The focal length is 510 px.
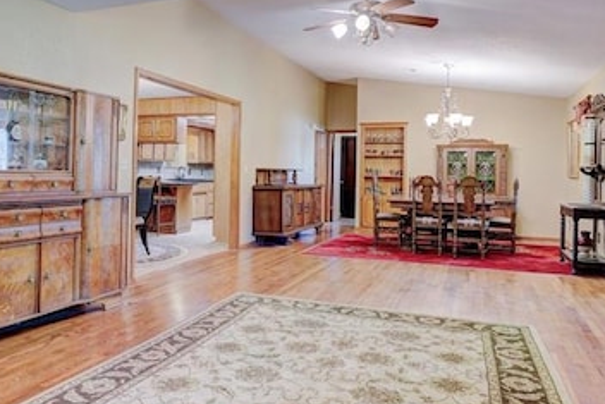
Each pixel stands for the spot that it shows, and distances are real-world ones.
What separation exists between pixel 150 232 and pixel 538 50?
6.39 meters

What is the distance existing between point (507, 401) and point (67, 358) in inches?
91.5

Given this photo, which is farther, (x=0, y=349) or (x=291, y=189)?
(x=291, y=189)

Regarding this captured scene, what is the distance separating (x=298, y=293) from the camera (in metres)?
4.62

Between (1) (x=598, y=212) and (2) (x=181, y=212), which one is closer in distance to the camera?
(1) (x=598, y=212)

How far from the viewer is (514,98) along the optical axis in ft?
30.5

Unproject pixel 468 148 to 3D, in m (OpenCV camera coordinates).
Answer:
(2.92, -0.97, 9.51)

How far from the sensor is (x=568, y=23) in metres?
4.90

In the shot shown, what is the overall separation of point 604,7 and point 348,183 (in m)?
9.09

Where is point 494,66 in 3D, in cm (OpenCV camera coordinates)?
(257, -186, 723)

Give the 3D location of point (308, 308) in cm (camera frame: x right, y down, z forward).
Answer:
(3, 84, 409)

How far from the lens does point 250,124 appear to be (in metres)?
7.46

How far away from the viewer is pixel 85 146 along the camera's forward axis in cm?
366

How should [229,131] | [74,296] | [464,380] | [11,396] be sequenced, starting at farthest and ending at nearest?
[229,131] → [74,296] → [464,380] → [11,396]

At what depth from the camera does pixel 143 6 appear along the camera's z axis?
4.87m

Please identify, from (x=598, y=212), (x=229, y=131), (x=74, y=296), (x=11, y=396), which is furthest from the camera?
(x=229, y=131)

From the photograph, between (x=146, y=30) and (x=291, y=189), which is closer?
(x=146, y=30)

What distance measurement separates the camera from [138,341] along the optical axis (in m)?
3.16

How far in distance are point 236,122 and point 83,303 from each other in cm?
397

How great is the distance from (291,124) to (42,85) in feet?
20.1

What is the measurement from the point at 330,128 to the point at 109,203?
8.06 m

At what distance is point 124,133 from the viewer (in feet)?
15.2

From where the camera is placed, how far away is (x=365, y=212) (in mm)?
10160
